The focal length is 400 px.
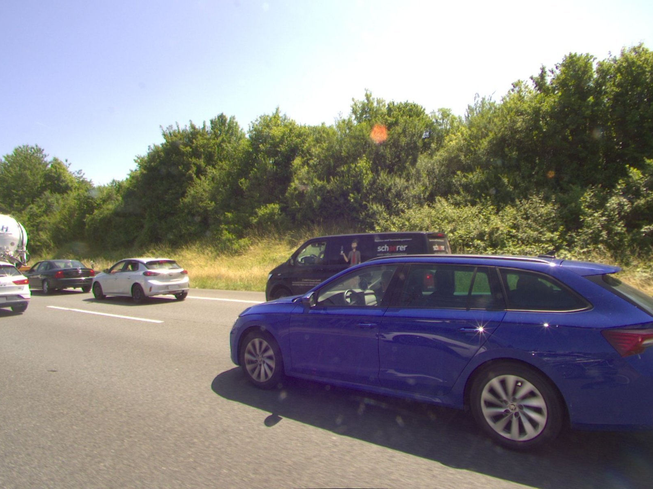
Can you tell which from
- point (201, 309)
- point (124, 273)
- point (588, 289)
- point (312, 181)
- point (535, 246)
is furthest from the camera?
point (312, 181)

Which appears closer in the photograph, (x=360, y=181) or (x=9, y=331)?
(x=9, y=331)

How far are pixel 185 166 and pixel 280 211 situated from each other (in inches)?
426

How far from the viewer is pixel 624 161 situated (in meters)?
19.1

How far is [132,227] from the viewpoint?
119 ft

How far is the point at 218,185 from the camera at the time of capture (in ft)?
107

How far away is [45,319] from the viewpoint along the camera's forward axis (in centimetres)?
991

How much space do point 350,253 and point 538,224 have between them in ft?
36.3

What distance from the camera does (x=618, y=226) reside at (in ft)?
48.6

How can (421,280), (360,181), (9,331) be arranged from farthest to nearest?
(360,181) → (9,331) → (421,280)

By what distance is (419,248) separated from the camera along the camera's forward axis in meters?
8.07

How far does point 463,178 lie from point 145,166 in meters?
28.4

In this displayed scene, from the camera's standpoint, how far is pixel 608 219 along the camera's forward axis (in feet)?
49.0

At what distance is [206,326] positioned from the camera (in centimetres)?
861

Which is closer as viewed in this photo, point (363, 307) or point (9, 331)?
point (363, 307)

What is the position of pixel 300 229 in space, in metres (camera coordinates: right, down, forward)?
(-1.74, -0.98, 26.82)

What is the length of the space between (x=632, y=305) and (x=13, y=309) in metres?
14.4

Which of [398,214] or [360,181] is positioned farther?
[360,181]

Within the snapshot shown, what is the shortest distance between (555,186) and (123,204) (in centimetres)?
3632

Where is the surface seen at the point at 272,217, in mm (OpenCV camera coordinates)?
(-3685, -1780, 27818)

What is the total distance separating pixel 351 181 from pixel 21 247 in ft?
60.4

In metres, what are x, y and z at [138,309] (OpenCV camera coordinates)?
(-5.33, 1.79, 11.57)

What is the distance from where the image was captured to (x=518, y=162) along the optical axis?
2084 cm
